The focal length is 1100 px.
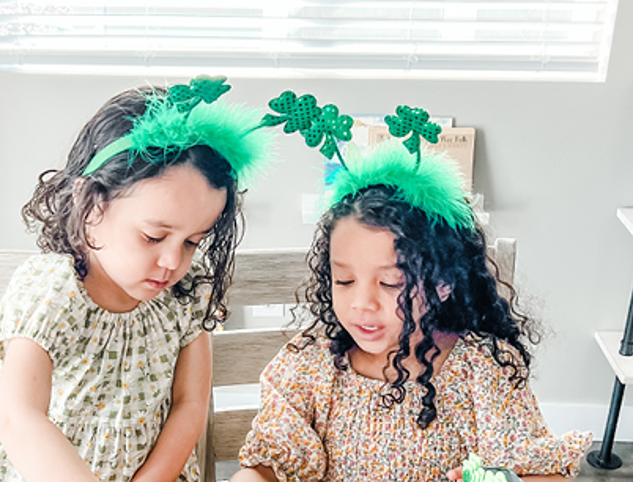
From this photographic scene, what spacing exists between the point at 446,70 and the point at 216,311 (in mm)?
1410

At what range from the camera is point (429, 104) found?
9.04ft

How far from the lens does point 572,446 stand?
4.69 feet

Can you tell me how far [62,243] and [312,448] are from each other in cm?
43

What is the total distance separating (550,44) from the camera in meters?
2.78

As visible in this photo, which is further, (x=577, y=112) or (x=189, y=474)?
(x=577, y=112)

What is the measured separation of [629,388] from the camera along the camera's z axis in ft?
9.97

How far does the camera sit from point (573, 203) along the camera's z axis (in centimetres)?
285

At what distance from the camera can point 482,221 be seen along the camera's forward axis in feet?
4.99

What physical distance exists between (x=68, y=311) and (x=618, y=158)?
5.92 feet

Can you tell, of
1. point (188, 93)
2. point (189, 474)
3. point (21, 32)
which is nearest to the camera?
point (188, 93)

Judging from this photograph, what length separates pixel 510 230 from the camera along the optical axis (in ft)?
9.36

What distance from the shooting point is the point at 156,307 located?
1499mm

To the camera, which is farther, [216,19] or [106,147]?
[216,19]

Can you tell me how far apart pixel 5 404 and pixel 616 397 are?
193cm

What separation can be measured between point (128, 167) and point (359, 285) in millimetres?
320

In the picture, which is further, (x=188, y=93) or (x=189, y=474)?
(x=189, y=474)

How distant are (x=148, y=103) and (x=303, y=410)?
1.53ft

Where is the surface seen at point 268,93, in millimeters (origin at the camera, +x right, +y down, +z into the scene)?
(-121, -358, 2735)

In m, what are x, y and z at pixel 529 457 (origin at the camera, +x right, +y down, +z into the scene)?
(0.27, 0.28, 1.43)

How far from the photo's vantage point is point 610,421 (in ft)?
9.42

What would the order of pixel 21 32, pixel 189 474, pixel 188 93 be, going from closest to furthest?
pixel 188 93 → pixel 189 474 → pixel 21 32

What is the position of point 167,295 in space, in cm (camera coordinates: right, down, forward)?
(-21, 7, 150)
